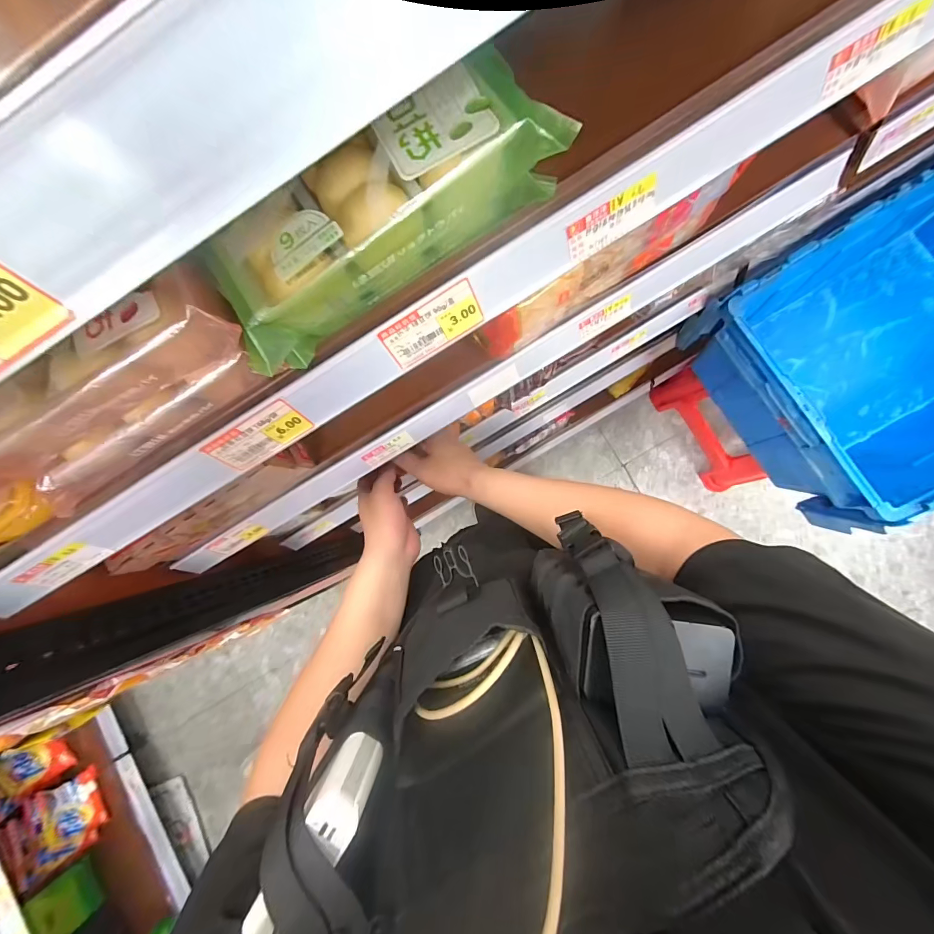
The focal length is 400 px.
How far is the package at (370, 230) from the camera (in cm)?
20.8
